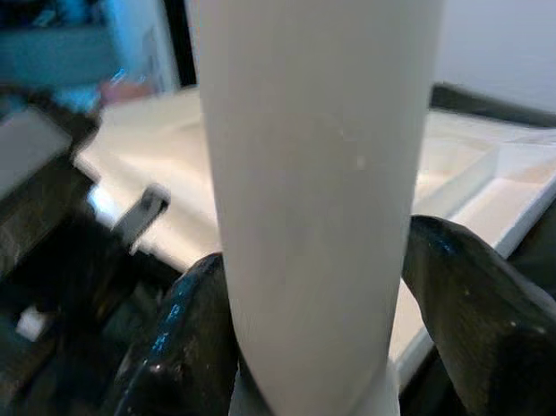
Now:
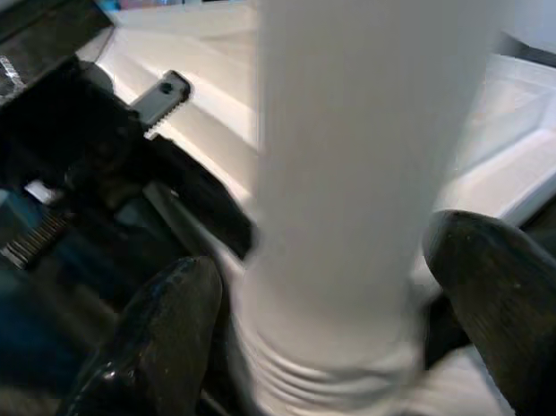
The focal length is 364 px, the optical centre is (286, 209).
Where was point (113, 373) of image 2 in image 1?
on the gripper
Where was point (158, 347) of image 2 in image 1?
on the gripper
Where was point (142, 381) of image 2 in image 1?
on the gripper
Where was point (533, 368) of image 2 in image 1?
on the gripper
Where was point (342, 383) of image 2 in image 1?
out of view
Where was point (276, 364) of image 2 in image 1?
out of view
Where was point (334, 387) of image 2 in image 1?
out of view
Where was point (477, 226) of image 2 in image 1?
on the gripper
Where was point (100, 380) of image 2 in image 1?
on the gripper
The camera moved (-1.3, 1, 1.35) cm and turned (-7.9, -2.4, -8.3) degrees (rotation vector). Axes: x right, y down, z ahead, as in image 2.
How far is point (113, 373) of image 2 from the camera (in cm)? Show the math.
Same point in image 1: it moves with the camera, so can't triangulate
Depth by eye ≈ 5.4 cm
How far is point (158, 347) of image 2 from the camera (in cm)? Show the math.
Same point in image 1: it moves with the camera, so can't triangulate
Depth by eye ≈ 6.3 cm
